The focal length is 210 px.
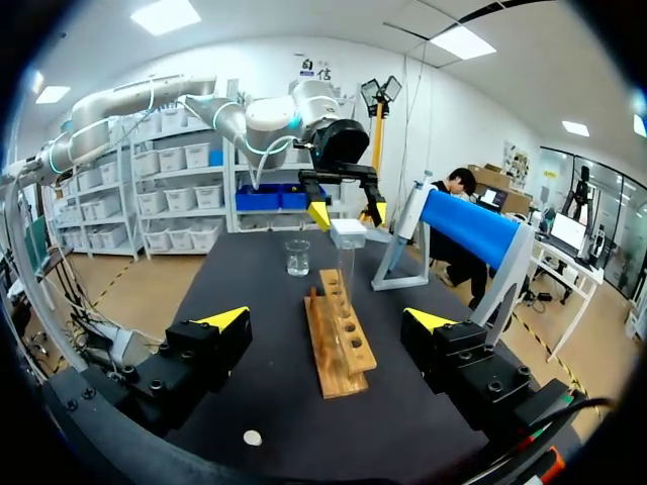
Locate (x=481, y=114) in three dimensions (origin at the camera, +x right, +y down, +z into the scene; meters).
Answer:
(2.597, -2.044, 2.455)

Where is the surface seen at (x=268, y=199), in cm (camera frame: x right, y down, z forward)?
(-53.1, -32.5, 184.3)

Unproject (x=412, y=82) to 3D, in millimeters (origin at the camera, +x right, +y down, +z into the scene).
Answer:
(1143, -2059, 2147)

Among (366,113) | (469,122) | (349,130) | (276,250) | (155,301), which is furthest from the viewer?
(469,122)

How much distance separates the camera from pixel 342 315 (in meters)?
0.312

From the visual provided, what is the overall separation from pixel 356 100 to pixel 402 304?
1.929 m

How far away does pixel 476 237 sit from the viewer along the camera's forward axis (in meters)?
0.263

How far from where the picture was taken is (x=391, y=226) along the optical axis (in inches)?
112.76

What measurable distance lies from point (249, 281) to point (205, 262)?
0.616ft

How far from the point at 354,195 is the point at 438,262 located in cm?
126.5

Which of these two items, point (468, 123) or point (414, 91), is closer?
point (414, 91)

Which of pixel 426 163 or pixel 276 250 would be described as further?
pixel 426 163

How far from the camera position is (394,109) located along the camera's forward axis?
2267mm

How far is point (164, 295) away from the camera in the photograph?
1380 millimetres

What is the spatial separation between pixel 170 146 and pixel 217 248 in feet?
7.049

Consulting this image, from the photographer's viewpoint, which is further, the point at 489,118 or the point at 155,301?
the point at 489,118

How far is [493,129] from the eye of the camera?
2.589m

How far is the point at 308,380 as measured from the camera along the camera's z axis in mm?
280

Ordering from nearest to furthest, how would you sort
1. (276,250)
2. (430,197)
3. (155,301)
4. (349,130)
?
(349,130), (430,197), (276,250), (155,301)

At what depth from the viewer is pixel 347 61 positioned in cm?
193.3

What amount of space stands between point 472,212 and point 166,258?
2643 millimetres

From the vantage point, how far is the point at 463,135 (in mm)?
2556

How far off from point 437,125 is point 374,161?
149.0 cm
